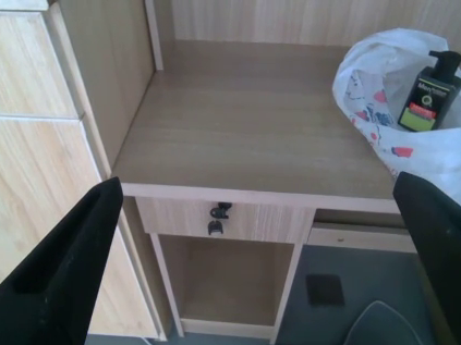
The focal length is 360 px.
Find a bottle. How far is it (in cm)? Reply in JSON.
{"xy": [437, 86], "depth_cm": 54.5}
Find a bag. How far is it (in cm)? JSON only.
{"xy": [443, 156], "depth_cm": 44.0}
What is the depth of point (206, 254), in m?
1.071
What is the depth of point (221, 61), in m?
0.739
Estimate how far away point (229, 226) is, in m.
0.601
